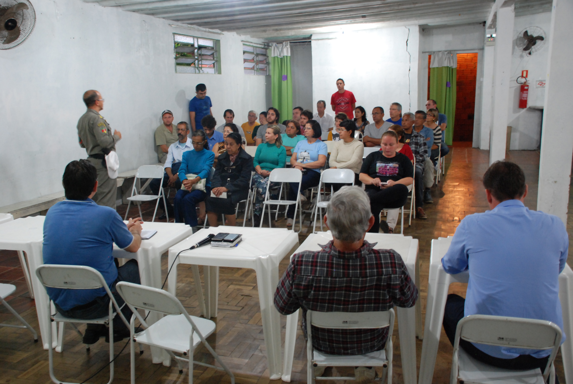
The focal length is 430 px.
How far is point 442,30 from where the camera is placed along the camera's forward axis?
36.2 ft

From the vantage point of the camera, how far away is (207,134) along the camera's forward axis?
649 centimetres

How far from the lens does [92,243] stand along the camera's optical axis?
7.48ft

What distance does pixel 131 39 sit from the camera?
691 centimetres

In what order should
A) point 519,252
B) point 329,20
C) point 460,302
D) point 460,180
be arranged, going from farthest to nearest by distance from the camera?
point 329,20, point 460,180, point 460,302, point 519,252

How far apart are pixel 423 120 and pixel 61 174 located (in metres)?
5.02

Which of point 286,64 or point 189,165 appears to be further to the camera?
point 286,64

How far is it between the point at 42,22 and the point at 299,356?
5216mm

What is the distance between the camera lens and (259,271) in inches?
89.9

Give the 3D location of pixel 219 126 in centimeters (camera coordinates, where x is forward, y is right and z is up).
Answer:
(839, -130, 128)

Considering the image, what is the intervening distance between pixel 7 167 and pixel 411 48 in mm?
8456

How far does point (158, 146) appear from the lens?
7.52 meters

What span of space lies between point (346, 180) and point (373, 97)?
6.35 m

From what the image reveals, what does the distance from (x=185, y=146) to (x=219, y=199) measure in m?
1.42

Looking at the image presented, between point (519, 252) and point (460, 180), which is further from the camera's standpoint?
point (460, 180)

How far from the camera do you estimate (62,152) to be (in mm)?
5754

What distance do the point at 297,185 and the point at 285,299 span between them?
3424 mm

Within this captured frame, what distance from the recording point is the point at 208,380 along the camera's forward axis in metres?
2.36

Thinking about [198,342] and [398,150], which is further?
[398,150]

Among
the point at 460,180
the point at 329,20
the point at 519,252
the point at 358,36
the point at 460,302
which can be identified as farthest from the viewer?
the point at 358,36

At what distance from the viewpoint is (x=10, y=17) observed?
16.0 ft

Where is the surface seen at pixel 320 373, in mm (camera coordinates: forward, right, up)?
(2217, 172, -934)

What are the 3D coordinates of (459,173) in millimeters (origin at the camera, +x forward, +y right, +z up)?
(7969, 3204, 335)
